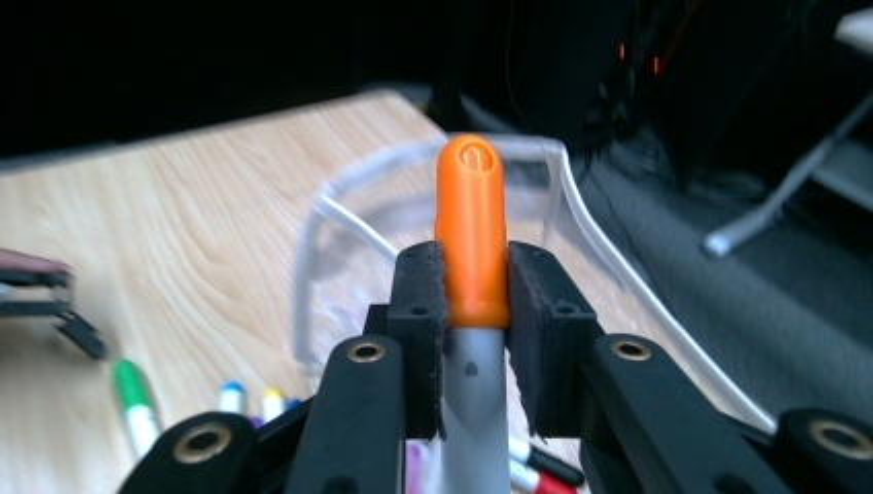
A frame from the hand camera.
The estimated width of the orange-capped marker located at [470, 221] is 0.7 inches.
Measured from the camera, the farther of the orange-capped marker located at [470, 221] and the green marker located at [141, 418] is the green marker.
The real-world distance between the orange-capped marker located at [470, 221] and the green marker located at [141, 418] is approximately 12.8 inches.
